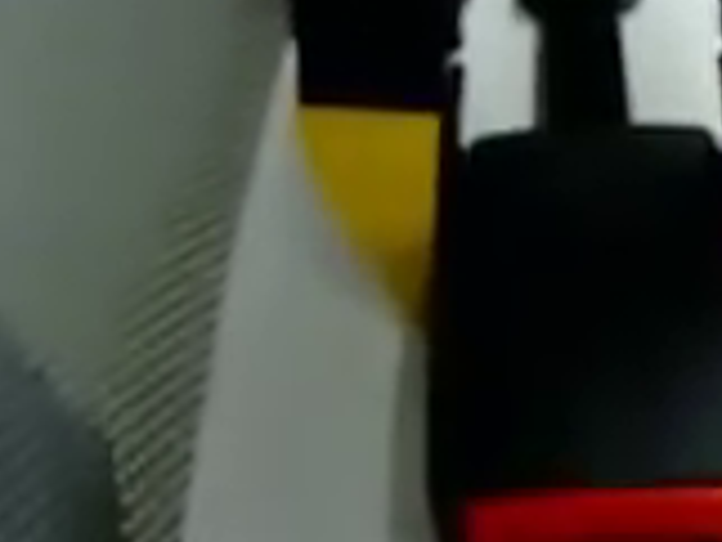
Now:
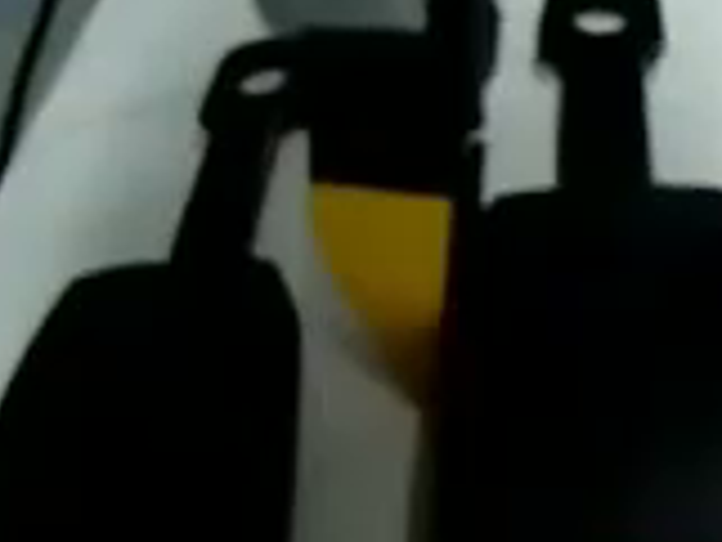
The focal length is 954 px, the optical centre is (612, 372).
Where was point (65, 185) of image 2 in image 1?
hidden
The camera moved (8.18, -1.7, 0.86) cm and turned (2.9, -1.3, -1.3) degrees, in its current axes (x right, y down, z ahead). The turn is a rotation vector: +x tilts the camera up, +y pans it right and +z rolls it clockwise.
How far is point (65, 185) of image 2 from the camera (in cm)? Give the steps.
Same point in image 1: hidden, so can't triangulate
Estimated depth ≈ 19.6 cm
